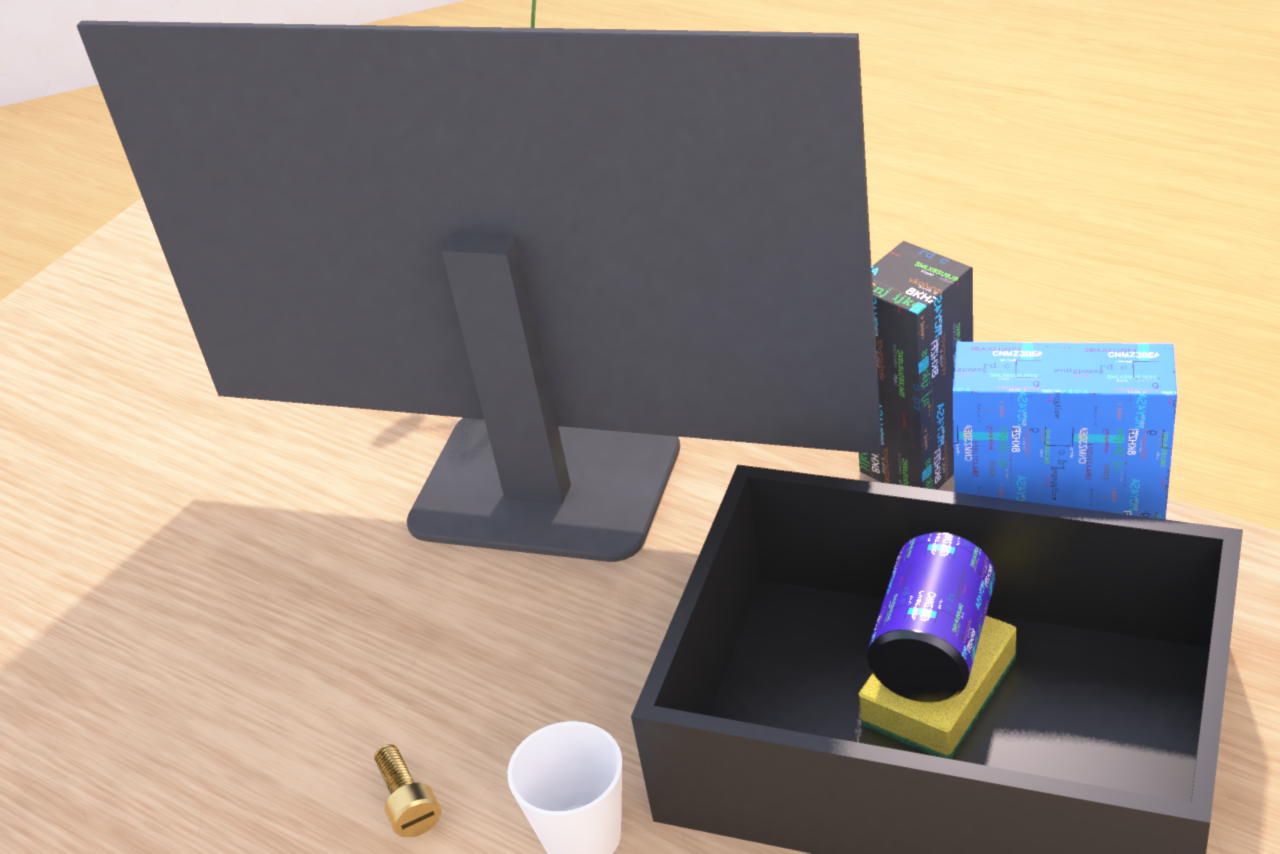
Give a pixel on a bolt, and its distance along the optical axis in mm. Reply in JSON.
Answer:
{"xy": [406, 796], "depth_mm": 1251}

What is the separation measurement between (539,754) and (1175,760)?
0.457 m

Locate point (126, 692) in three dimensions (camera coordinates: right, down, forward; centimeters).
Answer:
(-42.6, 22.0, 142.0)

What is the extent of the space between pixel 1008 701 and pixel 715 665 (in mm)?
222

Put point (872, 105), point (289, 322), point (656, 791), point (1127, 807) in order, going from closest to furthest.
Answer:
point (1127, 807) → point (656, 791) → point (289, 322) → point (872, 105)

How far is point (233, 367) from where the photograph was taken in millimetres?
1546

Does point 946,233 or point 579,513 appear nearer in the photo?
point 579,513

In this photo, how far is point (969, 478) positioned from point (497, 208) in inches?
16.73

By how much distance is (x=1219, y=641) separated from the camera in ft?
3.789

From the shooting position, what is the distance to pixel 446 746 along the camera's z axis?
133.1 centimetres

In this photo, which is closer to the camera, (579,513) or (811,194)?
(811,194)

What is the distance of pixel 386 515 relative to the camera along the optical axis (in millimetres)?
1542

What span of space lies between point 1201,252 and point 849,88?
1.688m

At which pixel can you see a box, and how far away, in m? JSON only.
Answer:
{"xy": [1066, 423], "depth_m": 1.281}

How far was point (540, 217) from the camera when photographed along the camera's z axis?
52.45 inches

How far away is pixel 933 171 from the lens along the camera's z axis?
2.969 m

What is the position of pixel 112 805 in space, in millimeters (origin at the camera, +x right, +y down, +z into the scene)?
(-410, 294, 1331)

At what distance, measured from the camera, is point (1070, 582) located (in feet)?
4.272

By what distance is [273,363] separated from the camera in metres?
1.528
